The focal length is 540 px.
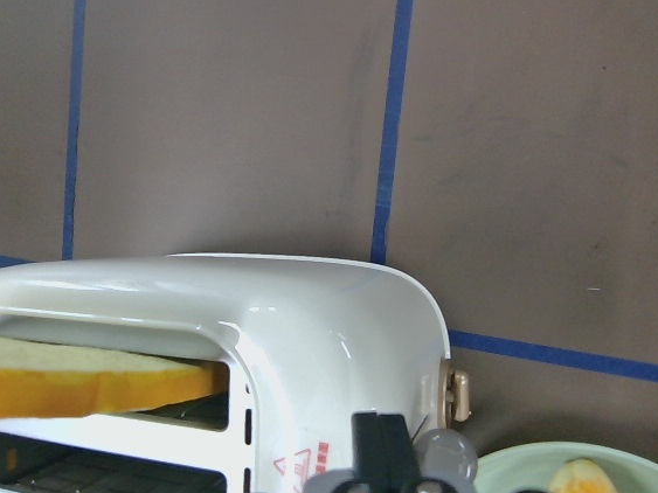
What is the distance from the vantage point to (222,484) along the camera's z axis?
0.801 feet

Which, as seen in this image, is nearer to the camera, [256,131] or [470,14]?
[470,14]

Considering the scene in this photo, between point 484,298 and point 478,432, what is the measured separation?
0.272 ft

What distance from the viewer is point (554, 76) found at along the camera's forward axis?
0.999ft

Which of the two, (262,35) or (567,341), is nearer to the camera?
(567,341)

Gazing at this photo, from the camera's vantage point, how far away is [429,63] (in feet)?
1.070

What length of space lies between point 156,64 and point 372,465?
13.52 inches

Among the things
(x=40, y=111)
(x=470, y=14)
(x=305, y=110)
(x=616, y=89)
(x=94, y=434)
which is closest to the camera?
(x=94, y=434)

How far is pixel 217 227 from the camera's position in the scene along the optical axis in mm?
380

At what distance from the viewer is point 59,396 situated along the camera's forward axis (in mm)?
158

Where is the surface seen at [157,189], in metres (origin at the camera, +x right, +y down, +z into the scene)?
(-0.124, -0.041, 0.394)

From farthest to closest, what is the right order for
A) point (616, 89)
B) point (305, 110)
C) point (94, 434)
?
point (305, 110), point (616, 89), point (94, 434)

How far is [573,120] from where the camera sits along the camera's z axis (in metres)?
0.303

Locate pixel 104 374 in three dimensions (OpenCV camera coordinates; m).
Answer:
(-0.070, 0.040, 0.170)

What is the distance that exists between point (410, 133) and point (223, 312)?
0.186 metres

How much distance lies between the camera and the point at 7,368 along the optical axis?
15.4cm

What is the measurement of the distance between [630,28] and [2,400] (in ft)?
1.084

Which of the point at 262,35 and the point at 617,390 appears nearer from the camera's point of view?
the point at 617,390

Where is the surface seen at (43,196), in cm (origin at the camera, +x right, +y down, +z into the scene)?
(-22.3, -3.9, 42.9)

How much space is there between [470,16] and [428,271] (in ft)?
0.499

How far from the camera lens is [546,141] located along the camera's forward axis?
0.308m

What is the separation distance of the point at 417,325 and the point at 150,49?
276mm

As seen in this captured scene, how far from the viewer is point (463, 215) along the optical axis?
1.067 ft
